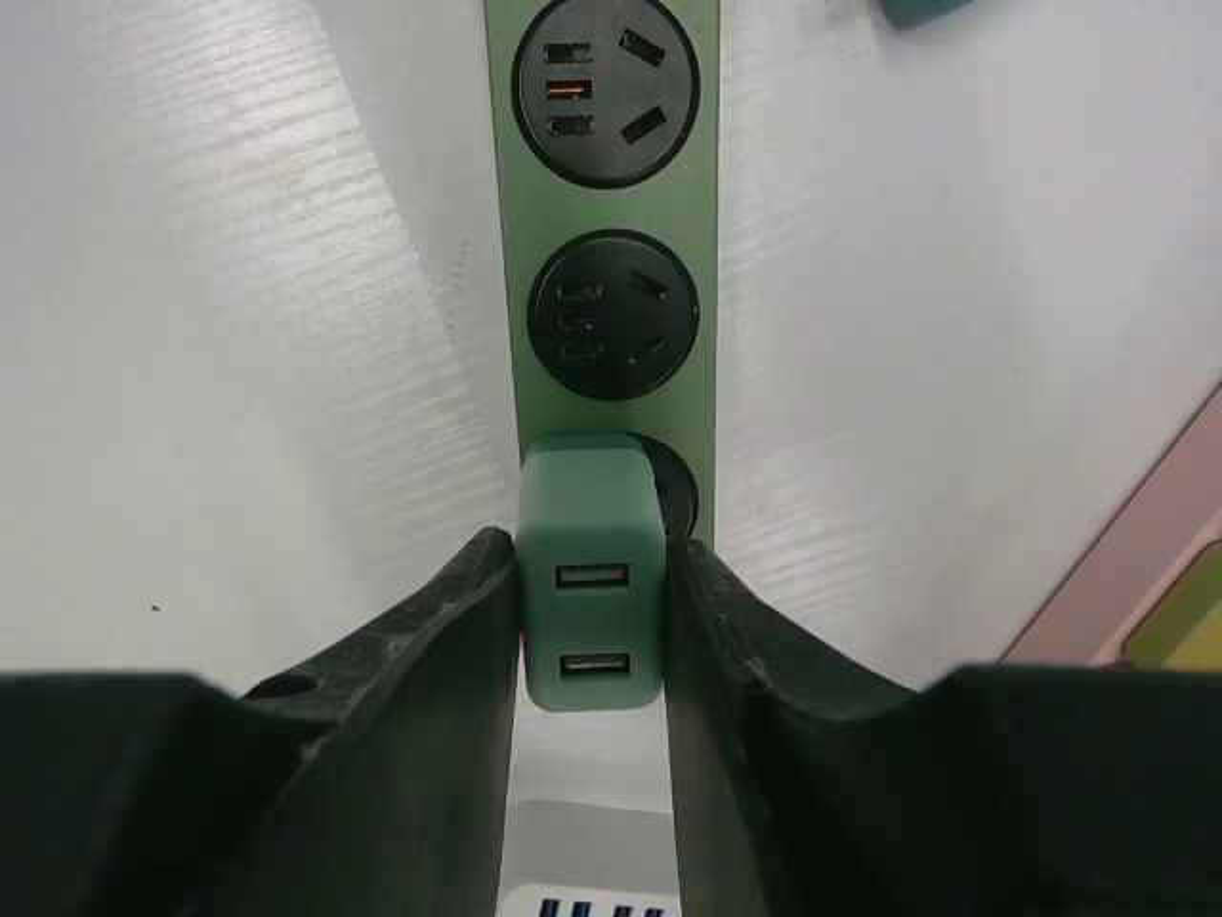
x, y, z in cm of the green power strip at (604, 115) relative to the camera (x right, y down, z forward)?
(0.0, -6.5, 14.4)

Using the camera axes x right, y down, z forward, what are the x, y, z coordinates of the teal plug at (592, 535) in cm?
(-0.2, 1.4, 12.6)

